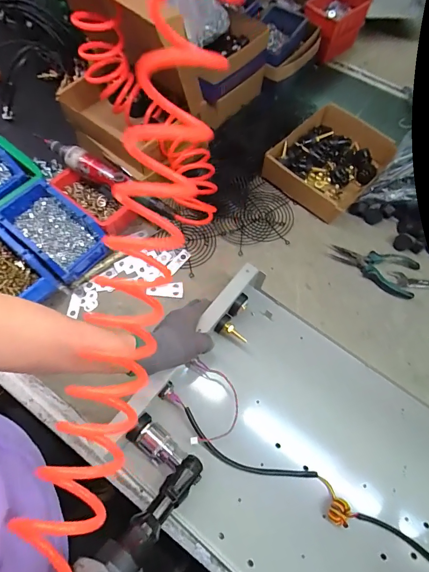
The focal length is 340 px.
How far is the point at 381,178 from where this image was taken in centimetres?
64.3

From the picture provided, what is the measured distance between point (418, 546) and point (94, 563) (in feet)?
1.276

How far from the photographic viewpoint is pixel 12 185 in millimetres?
571

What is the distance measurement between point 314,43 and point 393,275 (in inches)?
22.18

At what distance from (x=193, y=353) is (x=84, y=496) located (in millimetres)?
191

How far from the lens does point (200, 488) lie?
445 millimetres

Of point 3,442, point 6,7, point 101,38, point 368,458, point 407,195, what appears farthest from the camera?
point 6,7

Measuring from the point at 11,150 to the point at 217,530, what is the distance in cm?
69.1

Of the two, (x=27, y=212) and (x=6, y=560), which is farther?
(x=27, y=212)

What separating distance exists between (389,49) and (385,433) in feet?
2.955

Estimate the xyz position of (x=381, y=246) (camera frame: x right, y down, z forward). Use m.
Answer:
(0.312, -0.074, 0.633)

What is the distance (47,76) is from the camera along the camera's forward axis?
78.6 centimetres

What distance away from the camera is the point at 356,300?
58.3 centimetres

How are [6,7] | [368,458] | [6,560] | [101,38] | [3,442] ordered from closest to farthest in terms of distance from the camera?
[6,560]
[3,442]
[368,458]
[101,38]
[6,7]

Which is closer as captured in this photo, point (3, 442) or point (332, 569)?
point (3, 442)

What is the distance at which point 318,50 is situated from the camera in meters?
0.814

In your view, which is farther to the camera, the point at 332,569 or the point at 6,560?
the point at 332,569

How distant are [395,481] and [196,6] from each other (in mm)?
838

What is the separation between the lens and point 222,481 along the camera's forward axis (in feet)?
1.487

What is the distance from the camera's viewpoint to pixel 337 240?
0.625 metres

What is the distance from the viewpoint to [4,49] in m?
0.751

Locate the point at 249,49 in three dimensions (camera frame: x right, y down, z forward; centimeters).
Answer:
(6.7, -45.8, 65.6)

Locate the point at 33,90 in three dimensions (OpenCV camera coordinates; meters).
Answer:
(-0.427, -0.461, 0.799)
